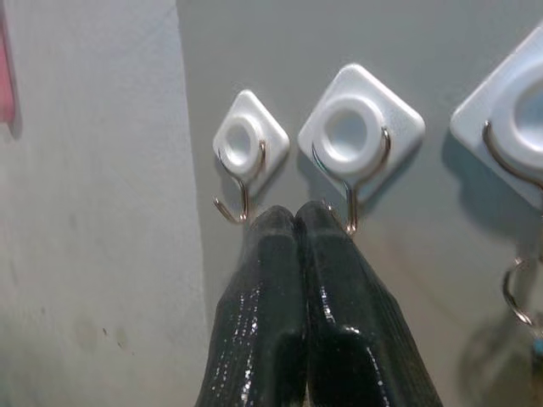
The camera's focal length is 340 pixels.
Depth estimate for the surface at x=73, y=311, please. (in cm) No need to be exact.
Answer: 44 cm
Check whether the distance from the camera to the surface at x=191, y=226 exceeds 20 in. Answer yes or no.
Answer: no
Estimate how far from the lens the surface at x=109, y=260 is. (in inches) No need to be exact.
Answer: 13 in
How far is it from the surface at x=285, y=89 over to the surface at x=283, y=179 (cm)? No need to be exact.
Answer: 4 cm
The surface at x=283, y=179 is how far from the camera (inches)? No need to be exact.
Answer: 6 in
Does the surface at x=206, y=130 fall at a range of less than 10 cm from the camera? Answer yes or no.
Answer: no
